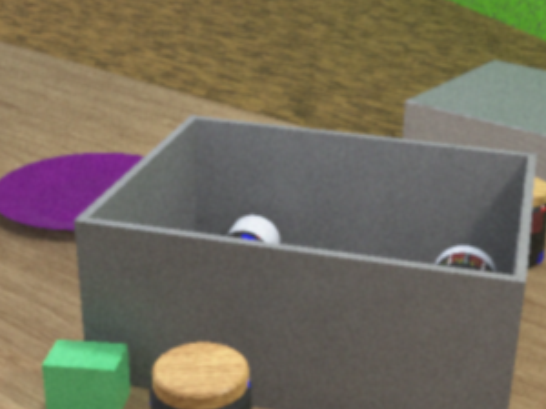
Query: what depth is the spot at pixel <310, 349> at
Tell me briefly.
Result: Roughly 86.2cm from the viewpoint.
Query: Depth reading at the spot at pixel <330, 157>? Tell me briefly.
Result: 110.0cm or so.
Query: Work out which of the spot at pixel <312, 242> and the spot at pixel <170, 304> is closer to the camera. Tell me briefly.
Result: The spot at pixel <170, 304> is nearer.
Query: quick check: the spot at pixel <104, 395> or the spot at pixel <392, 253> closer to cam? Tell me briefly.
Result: It looks like the spot at pixel <104, 395> is nearer.
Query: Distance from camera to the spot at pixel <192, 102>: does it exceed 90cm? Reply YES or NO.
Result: YES
